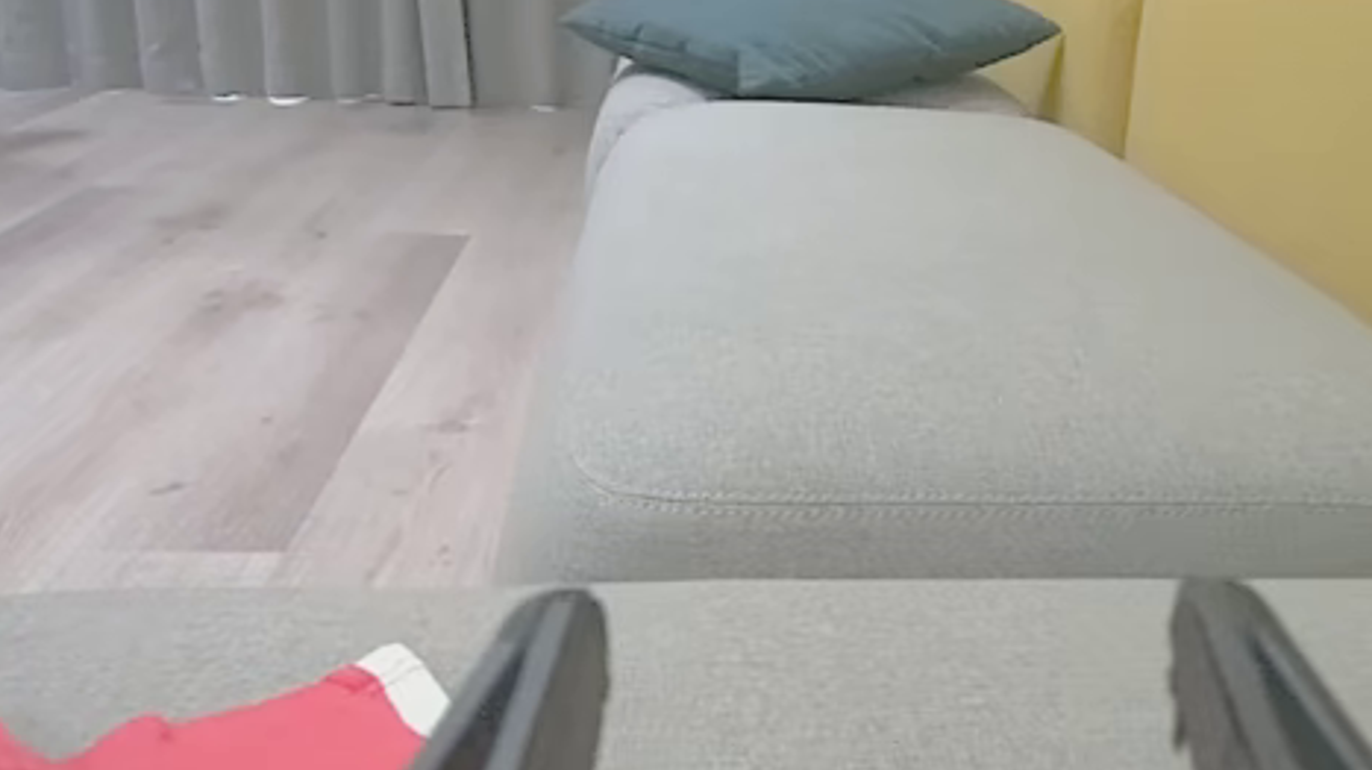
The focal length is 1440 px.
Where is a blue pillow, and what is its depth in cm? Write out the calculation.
Position in the image: (821, 24)
Edge pixels: (568, 27), (1056, 27)
Span in the image = 1056 - 568 = 488 px
Real span: about 63.7 cm
Depth = focal length * real span / span in the image = 1440 * 63.7 / 488 = 188.0 cm
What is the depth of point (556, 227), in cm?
249.6
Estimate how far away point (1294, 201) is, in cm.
120.4
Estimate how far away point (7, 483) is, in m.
1.40
